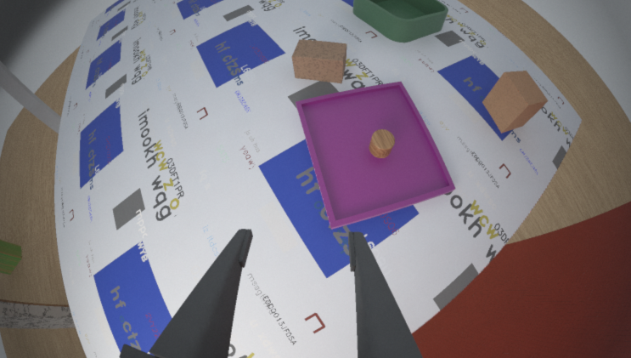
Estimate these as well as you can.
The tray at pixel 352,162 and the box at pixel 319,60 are 6 inches apart.
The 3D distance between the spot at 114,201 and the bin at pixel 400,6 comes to 29 inches.
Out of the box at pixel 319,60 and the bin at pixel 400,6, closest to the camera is the box.
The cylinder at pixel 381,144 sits 12 inches from the camera.
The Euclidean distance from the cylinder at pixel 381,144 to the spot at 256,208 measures 7 inches.
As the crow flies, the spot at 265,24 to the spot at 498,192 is 22 inches.
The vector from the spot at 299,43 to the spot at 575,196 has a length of 82 inches.
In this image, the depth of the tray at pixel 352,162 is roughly 13 inches.
